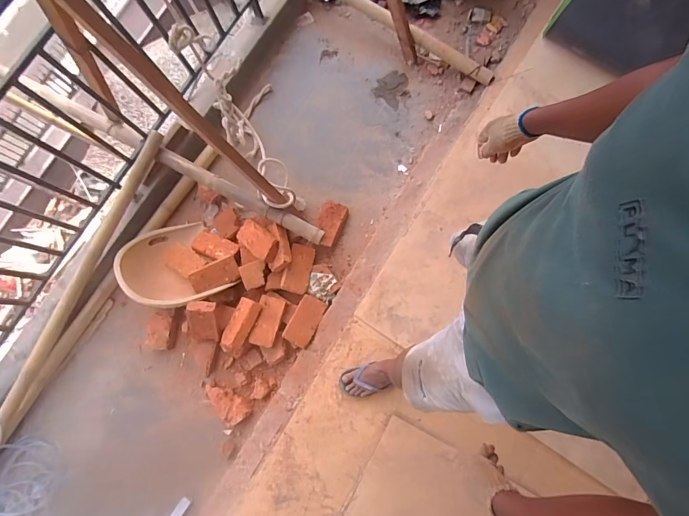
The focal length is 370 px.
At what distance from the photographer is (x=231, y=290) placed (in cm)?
153.0

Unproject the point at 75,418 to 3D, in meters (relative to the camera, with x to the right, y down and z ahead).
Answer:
(-1.085, 0.647, 1.495)

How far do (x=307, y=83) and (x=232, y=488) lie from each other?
1.76 meters

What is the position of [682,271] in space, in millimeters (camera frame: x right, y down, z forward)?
(188, 7, 206)

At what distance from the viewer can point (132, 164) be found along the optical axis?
4.838 feet

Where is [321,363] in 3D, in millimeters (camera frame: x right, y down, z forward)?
(-92, 417, 1458)

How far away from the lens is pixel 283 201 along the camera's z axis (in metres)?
1.43

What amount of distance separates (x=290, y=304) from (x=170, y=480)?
2.701ft

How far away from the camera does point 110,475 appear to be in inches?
57.30

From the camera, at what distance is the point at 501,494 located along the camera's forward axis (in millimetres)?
566

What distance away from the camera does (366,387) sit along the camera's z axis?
1.37 m

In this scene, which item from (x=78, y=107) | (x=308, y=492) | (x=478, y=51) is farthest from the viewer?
(x=478, y=51)

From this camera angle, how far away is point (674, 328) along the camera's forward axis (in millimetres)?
210

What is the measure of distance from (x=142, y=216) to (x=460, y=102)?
147.7cm

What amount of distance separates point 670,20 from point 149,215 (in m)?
2.12

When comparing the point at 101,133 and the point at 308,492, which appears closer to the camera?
the point at 308,492

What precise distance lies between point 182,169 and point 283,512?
1.37 metres

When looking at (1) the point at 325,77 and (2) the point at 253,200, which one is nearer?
(2) the point at 253,200

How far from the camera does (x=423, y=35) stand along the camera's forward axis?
166.2 cm

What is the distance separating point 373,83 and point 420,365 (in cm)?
141.3

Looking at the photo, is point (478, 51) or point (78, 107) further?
point (478, 51)

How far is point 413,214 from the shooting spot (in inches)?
60.23

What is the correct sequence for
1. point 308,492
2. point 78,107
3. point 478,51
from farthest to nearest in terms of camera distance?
1. point 478,51
2. point 78,107
3. point 308,492
